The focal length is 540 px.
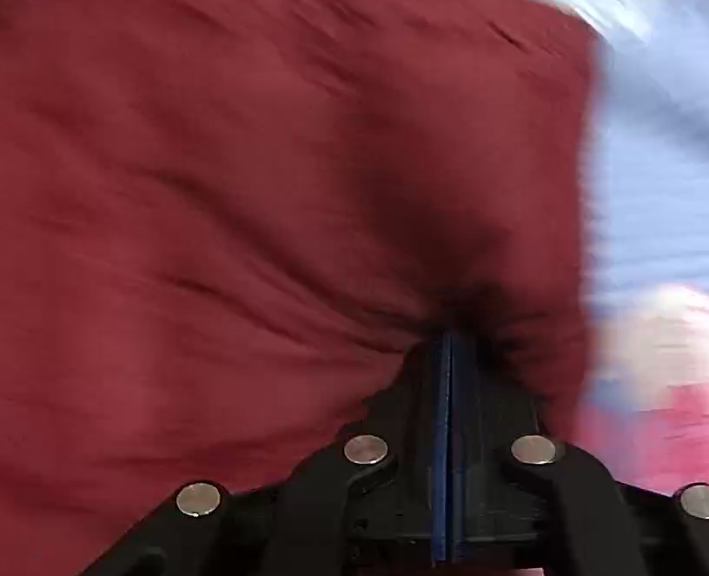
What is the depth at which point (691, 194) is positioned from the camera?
0.495 ft

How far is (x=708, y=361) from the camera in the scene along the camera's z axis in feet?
0.436

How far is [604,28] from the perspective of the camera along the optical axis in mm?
182

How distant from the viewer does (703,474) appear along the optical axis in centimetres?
12.1

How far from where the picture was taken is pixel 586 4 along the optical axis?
18.8 cm

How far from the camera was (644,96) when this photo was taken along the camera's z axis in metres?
0.168

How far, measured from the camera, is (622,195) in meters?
0.162

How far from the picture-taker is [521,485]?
0.071m

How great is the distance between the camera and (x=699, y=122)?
154mm
